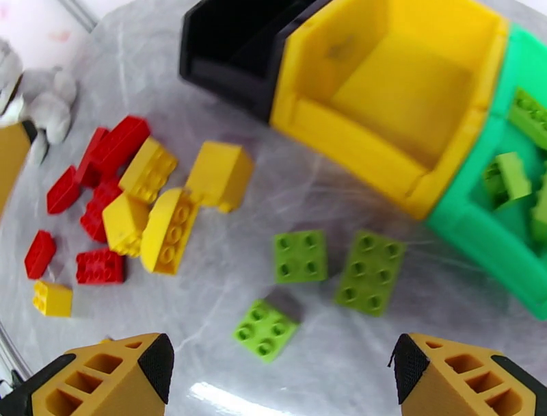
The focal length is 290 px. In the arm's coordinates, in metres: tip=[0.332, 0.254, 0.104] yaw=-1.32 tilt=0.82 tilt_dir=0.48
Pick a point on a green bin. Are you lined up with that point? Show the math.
Green bin: pixel (491, 239)
Spot straight below the gripper: (319, 327)
Gap right in the picture ≈ 0.107 m
Gap up in the picture ≈ 0.042 m
Picture right, in the arm's axes = (cos(yaw), sin(yaw)) = (cos(-1.32), sin(-1.32)) = (0.248, -0.969)
Picture up, in the arm's axes = (-sin(yaw), cos(yaw)) = (0.969, 0.248)
Move = gap right × picture right + gap up × picture up = 0.107 × (0.248, -0.969) + 0.042 × (0.969, 0.248) = (0.067, -0.093) m
Target = tip + move = (0.332, 0.254) + (0.067, -0.093) = (0.399, 0.161) m
Distance to move = √(0.067² + (-0.093)²) = 0.115 m
Lined up (within 0.02 m)? 0.115 ≥ 0.02, so no
